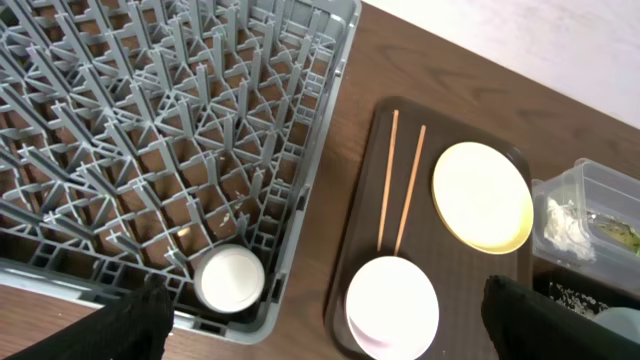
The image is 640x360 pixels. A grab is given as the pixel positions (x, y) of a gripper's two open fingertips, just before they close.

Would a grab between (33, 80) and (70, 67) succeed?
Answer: Yes

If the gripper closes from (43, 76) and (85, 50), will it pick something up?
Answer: No

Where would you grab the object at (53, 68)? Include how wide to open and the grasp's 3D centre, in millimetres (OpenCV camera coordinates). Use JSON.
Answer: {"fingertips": [[38, 82], [69, 70]], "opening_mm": 37, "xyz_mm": [-333, -130, 400]}

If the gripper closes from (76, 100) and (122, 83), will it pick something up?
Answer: Yes

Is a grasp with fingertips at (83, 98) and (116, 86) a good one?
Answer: Yes

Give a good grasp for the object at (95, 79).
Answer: [[84, 96], [115, 86]]

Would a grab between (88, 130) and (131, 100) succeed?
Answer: No

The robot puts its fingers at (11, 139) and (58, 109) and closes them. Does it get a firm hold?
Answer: No

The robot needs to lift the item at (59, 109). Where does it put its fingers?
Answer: [[61, 137], [92, 120]]

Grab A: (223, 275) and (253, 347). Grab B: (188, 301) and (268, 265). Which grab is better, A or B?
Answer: B

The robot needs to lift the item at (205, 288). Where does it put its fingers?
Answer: [[185, 299], [268, 260]]

